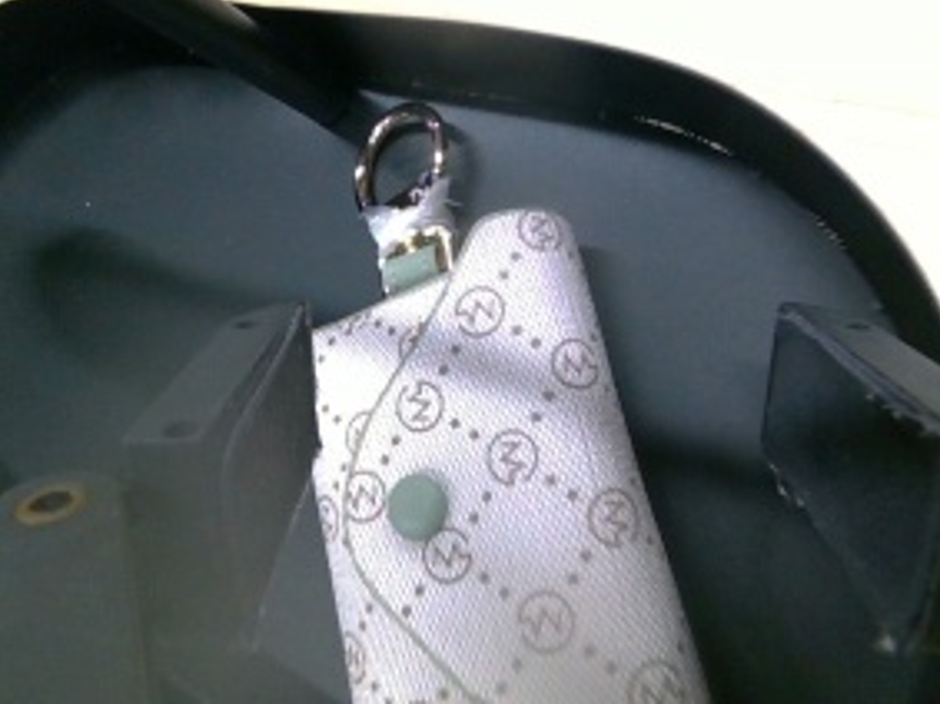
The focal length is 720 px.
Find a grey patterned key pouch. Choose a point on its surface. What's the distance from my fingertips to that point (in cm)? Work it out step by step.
Where the fingertips would meet: at (534, 347), depth ≈ 11.2 cm
Grey patterned key pouch: at (496, 549), depth ≈ 11.2 cm
Ahead = object depth - fingertip depth = 11.2 - 11.2 = 0.0 cm
Right of the fingertips ≈ -0.6 cm
Down from the fingertips ≈ 3.1 cm
Straight-line distance = √(ahead² + right² + down²) = √(0.0² + (-0.6)² + 3.1²) = 3.2 cm
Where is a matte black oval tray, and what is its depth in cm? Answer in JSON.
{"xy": [154, 214], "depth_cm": 19.8}
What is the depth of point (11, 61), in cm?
21.8
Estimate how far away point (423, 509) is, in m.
0.117
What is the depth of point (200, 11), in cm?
13.4
